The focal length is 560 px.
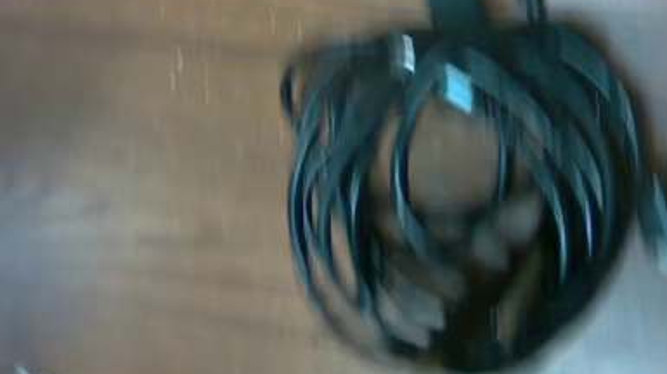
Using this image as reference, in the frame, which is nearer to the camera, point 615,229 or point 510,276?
point 615,229

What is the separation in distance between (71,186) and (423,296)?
0.684 ft

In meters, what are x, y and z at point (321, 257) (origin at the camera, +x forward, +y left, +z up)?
(0.238, 0.005, -0.030)

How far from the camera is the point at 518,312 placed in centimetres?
19.2

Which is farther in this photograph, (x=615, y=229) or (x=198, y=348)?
(x=198, y=348)

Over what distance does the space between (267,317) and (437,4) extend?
0.521ft

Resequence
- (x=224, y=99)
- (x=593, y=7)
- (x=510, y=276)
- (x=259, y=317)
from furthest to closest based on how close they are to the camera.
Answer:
(x=259, y=317) → (x=224, y=99) → (x=510, y=276) → (x=593, y=7)

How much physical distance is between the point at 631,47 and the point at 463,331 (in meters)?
0.113

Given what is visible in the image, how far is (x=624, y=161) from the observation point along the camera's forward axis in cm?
16.4

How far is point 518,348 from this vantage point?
19.7cm

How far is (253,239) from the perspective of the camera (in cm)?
25.6

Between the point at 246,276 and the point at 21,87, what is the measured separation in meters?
0.168

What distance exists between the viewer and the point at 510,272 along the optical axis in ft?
0.633

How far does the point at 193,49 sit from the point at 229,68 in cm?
2.1

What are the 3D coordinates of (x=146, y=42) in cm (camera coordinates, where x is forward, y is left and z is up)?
(25.7, 8.4, 6.5)

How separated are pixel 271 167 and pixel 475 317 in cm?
10.3

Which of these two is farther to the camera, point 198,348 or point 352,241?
point 198,348

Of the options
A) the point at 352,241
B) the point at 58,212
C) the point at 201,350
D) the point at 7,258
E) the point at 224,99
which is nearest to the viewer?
the point at 352,241

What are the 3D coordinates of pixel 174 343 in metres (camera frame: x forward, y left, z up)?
(0.306, 0.086, -0.085)

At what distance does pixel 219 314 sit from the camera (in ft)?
0.923

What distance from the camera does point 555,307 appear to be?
0.183m

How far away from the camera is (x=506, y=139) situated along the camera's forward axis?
0.181 meters

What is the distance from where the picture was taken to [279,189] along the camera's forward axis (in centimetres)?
24.0
